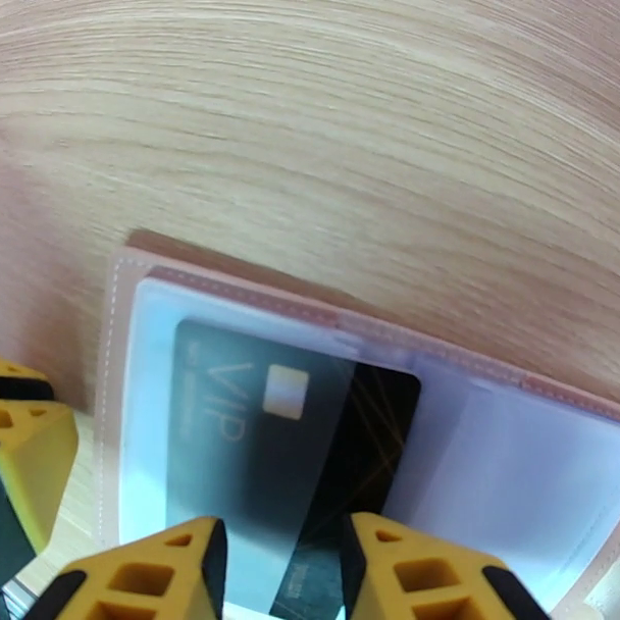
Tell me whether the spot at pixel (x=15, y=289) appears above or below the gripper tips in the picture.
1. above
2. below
1. above
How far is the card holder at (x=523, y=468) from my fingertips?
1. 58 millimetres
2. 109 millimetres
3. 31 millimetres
1. 58 millimetres
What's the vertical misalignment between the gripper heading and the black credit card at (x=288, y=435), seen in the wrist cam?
18 millimetres up
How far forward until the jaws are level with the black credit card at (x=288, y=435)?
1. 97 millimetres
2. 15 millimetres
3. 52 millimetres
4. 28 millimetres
2. 15 millimetres
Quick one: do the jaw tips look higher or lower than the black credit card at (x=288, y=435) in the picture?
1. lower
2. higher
1. lower
